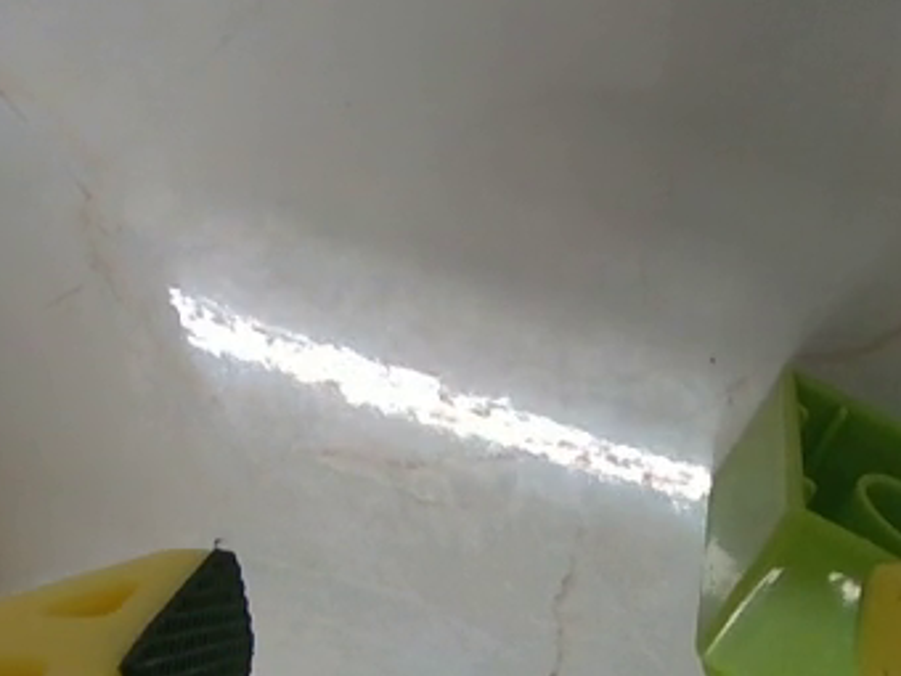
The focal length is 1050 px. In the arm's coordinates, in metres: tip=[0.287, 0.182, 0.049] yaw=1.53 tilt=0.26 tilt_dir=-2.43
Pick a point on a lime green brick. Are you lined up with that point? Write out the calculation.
Lime green brick: pixel (865, 526)
Spot straight below the gripper: (607, 428)
Offset right in the picture ≈ 0.029 m
Offset up in the picture ≈ 0.002 m
Picture right, in the arm's axes = (cos(yaw), sin(yaw)) = (cos(1.53), sin(1.53)) = (0.041, 0.999)
Picture up, in the arm's axes = (-sin(yaw), cos(yaw)) = (-0.999, 0.041)
Move = offset right · picture right + offset up · picture up = 0.029 · (0.041, 0.999) + 0.002 · (-0.999, 0.041) = (-0.001, 0.029) m
Goal = tip + move = (0.287, 0.182) + (-0.001, 0.029) = (0.286, 0.211) m
Distance to move = √((-0.001)² + 0.029²) = 0.029 m
Lined up (within 0.02 m)? 0.029 ≥ 0.02, so no
